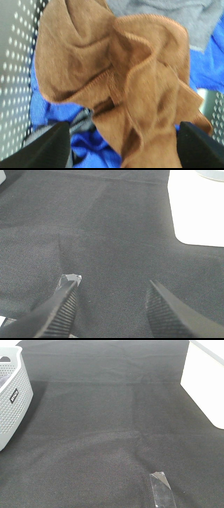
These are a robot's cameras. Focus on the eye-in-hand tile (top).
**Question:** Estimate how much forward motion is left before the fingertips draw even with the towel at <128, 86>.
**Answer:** The towel at <128, 86> is 4.0 centimeters ahead.

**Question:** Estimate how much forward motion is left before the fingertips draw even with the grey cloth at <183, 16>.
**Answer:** The grey cloth at <183, 16> is 16.2 centimeters ahead.

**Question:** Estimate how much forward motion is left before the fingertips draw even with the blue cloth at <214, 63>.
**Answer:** The blue cloth at <214, 63> is 15.8 centimeters ahead.

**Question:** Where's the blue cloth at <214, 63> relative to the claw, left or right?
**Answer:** The blue cloth at <214, 63>? right.

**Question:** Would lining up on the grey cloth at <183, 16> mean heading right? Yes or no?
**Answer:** Yes

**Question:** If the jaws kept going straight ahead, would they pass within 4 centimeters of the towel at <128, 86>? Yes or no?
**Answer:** Yes

